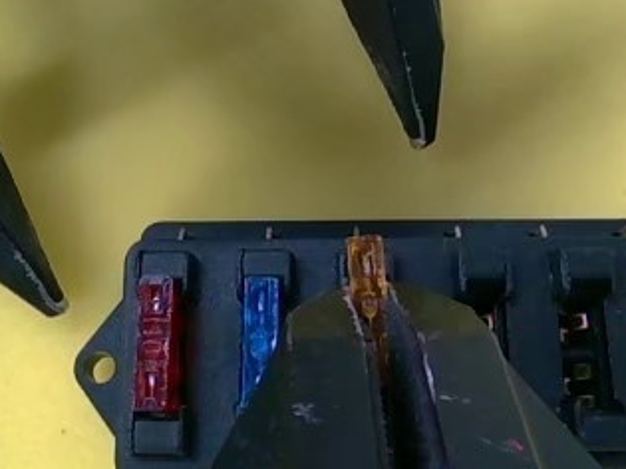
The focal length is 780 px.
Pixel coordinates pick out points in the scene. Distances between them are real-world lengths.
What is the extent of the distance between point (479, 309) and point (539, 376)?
0.014m

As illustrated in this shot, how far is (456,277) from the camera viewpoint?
0.124 metres

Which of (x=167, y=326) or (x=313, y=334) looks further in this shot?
(x=167, y=326)

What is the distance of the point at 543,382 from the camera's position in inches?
4.69

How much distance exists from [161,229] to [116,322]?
1.8 cm

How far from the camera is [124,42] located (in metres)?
0.158

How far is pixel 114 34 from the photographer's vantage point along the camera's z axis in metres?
0.158

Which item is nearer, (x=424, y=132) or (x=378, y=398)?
(x=378, y=398)

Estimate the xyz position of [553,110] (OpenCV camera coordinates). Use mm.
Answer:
(49, -25, 159)

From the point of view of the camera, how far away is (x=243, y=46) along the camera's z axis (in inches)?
6.26

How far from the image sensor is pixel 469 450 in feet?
0.211

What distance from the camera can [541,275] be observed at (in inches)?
4.89

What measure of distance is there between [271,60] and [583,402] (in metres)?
0.088

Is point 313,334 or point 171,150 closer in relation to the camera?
point 313,334

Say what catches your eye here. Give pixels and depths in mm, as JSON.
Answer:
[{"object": "box", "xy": [601, 348], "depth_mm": 121}, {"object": "orange fuse", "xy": [360, 263], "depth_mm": 105}]

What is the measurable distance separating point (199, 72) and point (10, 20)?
4.1 centimetres

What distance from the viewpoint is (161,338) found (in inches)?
4.58

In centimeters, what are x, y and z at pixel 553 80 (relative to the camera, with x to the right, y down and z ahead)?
(5.0, -3.2, 16.1)
